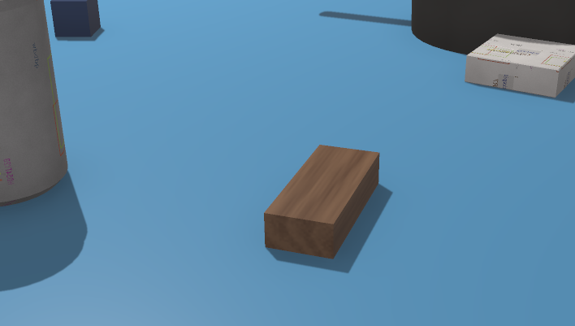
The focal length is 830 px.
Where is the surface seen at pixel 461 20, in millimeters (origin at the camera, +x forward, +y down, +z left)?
(815, -140, -172)

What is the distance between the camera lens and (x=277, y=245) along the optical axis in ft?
1.616

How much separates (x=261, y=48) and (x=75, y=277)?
438mm

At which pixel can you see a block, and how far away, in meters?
[75,14], 0.895 meters

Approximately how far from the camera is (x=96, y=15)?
3.030ft

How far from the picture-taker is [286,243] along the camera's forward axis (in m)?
0.490

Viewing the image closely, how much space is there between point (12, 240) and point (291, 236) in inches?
6.79

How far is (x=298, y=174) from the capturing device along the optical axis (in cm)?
53.3

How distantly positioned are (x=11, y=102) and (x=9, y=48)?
3.4 centimetres

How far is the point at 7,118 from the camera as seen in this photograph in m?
0.524

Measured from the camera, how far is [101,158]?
61.6 cm

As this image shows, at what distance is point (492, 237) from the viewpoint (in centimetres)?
50.1

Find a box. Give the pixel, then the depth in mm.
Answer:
(524, 65), 717 mm

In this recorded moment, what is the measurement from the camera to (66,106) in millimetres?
715

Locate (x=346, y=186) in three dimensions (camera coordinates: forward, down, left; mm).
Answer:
(516, 15, -37)
